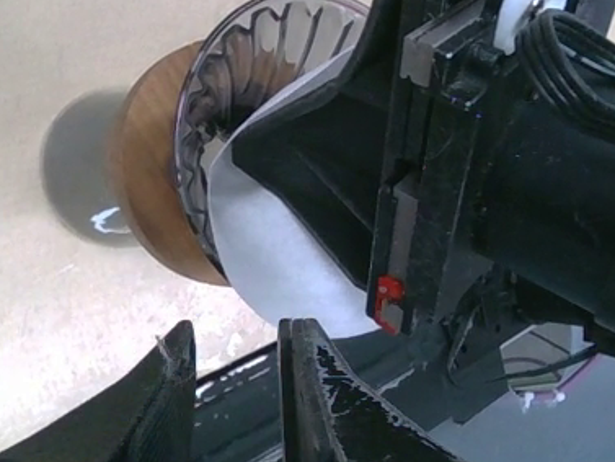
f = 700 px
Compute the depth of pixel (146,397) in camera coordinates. 3.9 inches
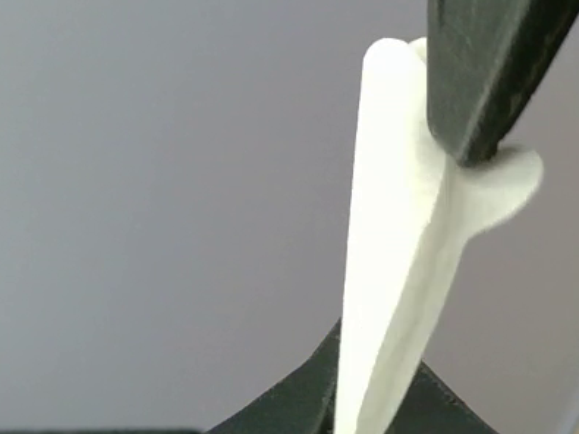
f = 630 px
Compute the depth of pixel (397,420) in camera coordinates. 3.3 inches
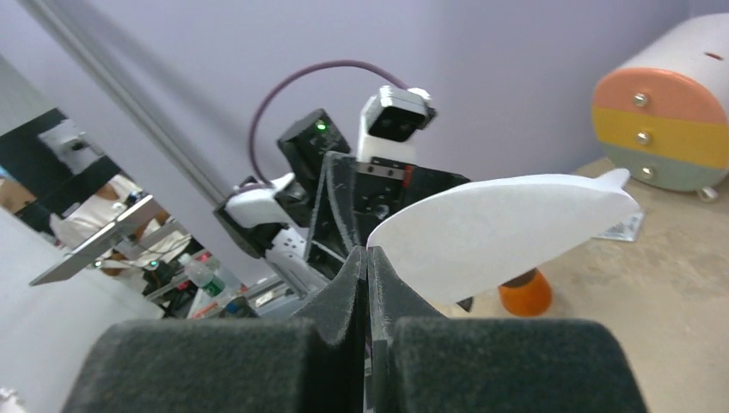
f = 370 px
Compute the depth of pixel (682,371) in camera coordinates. 19.1 inches
